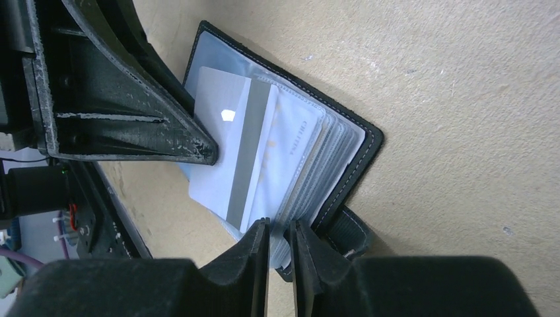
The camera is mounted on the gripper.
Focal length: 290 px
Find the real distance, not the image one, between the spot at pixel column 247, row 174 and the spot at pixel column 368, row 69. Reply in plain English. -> Close to 81 millimetres.
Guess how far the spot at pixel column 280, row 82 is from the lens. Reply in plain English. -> 158 millimetres or so.
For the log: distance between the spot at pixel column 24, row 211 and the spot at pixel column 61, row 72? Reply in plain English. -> About 320 millimetres apart.
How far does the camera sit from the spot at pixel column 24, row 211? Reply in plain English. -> Somewhere near 353 millimetres.
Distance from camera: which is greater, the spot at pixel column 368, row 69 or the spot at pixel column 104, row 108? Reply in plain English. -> The spot at pixel column 104, row 108, it's more distant.
